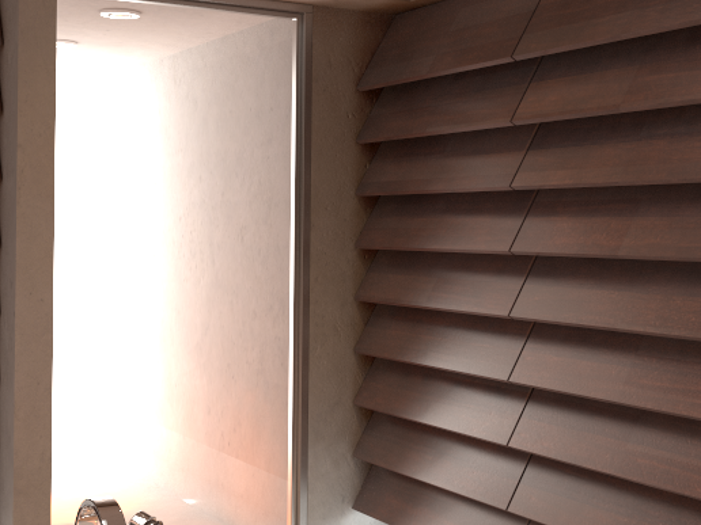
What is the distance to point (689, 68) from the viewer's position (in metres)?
2.88

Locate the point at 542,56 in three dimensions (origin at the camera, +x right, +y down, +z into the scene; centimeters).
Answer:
(57, -61, 353)

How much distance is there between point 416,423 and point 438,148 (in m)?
0.95

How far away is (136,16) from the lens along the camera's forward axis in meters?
4.01

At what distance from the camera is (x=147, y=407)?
13.4 ft

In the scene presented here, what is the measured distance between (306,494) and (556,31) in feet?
6.27

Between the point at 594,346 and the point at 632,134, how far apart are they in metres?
0.59

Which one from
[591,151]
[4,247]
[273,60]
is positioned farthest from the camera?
[273,60]

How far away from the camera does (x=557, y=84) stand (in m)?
3.37

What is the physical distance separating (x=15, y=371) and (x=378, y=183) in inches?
57.0

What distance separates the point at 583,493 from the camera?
10.8 feet

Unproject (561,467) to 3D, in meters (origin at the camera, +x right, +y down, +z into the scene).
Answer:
(0.60, 0.58, 3.41)

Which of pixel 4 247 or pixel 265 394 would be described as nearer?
pixel 4 247

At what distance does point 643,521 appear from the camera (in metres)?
3.04

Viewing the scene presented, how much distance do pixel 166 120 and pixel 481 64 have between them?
1108 millimetres

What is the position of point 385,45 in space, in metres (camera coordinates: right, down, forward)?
(0.13, -0.79, 4.34)

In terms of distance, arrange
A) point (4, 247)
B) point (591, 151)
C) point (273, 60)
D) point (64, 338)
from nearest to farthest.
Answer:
point (591, 151)
point (4, 247)
point (64, 338)
point (273, 60)

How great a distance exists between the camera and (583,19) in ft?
10.6

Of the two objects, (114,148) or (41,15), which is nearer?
(41,15)

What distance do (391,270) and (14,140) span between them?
1418 mm

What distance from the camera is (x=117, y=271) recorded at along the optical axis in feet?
13.2

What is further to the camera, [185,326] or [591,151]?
[185,326]

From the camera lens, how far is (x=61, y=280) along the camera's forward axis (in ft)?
12.9
